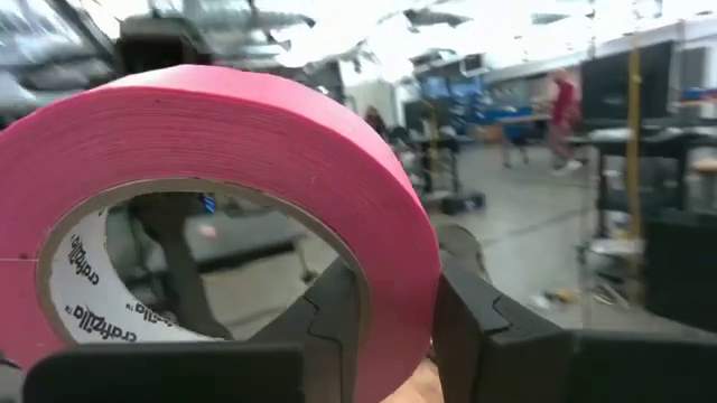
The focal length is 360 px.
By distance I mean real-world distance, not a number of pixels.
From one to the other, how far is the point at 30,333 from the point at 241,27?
16.080 feet

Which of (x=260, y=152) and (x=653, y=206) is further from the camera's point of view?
(x=653, y=206)

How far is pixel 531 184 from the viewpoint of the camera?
211.36 inches

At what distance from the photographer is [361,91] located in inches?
211.49

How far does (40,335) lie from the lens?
9.3cm

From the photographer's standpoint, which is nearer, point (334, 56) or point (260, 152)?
point (260, 152)

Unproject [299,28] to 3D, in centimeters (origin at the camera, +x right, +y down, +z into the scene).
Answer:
(-69.9, -222.5, 456.5)

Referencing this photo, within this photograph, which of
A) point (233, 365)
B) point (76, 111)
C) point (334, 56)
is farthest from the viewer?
point (334, 56)

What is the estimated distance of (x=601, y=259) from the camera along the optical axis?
8.947 ft

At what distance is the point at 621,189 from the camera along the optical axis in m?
2.710

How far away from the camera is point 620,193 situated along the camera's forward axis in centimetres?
269.7

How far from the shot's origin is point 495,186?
5.547 meters

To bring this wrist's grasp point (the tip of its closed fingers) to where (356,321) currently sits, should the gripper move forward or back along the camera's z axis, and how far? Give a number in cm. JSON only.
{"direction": "back", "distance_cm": 2.4}

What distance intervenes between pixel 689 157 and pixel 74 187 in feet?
10.099

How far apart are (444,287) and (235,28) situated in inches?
194.63

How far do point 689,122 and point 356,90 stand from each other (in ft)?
12.910

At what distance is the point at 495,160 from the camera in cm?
587.8

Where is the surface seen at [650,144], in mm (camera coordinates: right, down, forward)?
(1893, -383, 2304)

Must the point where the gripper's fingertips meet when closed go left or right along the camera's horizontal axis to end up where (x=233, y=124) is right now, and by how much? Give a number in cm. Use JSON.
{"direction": "left", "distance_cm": 3.5}

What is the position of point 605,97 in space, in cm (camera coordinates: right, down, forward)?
(168.5, -71.8, 241.9)

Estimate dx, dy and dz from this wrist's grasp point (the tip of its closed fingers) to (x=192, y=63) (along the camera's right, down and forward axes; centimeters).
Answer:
(-12.4, -11.7, 14.2)

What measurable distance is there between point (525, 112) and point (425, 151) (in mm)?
1774

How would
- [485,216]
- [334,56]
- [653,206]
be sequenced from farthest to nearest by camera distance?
[334,56]
[485,216]
[653,206]

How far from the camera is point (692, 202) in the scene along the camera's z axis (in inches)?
89.15

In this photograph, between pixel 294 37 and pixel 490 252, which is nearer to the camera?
pixel 490 252

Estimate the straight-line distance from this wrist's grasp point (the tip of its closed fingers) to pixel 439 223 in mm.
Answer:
4514

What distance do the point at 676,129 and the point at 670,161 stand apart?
319 millimetres
